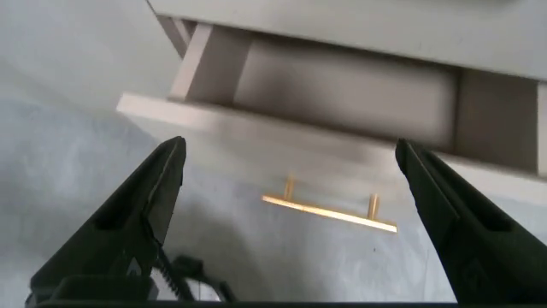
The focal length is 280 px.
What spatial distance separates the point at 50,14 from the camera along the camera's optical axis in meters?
0.283

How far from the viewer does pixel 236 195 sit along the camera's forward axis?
0.735 m

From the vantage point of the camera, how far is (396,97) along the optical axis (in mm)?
383

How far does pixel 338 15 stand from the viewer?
0.202 meters

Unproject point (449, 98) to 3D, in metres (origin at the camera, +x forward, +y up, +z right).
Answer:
(0.376, 0.073, 0.241)

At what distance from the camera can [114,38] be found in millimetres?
298

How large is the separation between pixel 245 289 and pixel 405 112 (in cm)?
56.8

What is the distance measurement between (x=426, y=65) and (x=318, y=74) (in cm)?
15.1

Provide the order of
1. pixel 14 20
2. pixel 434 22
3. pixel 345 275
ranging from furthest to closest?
pixel 345 275
pixel 14 20
pixel 434 22

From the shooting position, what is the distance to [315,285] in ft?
2.235

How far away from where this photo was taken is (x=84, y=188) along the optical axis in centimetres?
78.8

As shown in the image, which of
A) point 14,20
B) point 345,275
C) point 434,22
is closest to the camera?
point 434,22

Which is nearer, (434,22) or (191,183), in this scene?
(434,22)

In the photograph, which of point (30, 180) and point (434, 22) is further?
point (30, 180)

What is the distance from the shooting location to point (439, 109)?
0.373 meters

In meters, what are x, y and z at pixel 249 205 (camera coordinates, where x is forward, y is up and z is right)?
(0.724, -0.137, -0.058)

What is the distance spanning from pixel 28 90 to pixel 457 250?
2.604 feet

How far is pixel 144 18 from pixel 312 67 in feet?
0.778

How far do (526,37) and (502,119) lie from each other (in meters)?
0.115

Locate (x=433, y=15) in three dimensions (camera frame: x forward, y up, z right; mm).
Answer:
(185, 91, 108)

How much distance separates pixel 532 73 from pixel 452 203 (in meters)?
0.206

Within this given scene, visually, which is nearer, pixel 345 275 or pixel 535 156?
pixel 535 156

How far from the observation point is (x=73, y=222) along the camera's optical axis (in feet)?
2.488
